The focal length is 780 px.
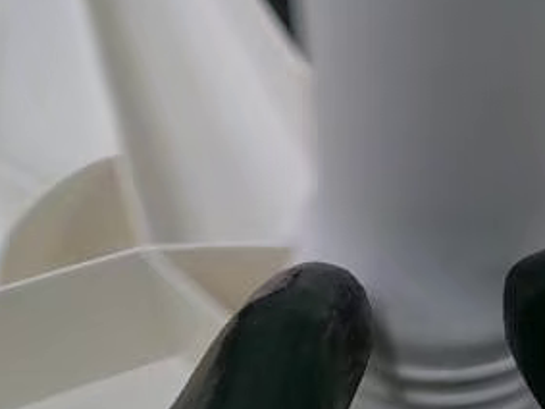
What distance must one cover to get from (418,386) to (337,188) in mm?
30

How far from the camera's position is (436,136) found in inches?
3.50

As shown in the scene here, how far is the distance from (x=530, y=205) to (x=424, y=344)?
2.4 centimetres

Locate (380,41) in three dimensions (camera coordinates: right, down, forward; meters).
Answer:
(0.012, -0.018, 0.086)

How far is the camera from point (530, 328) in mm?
86

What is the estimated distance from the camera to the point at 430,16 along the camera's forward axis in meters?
0.081

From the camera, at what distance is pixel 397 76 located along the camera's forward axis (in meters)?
0.087

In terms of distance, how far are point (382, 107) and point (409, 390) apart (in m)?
0.041

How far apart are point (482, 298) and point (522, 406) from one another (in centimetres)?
1.8

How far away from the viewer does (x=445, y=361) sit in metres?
0.104

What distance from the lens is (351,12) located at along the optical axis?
0.286ft

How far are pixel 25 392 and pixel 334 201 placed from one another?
8.5 cm

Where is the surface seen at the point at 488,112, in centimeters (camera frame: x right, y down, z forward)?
(2.5, -1.1, 8.7)

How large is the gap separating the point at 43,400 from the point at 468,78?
0.369 feet

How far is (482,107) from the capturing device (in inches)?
3.40

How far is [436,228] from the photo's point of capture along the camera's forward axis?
0.098 meters

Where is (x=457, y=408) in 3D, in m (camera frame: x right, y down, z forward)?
(0.026, 0.028, 0.105)

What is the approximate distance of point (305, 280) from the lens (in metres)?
0.084
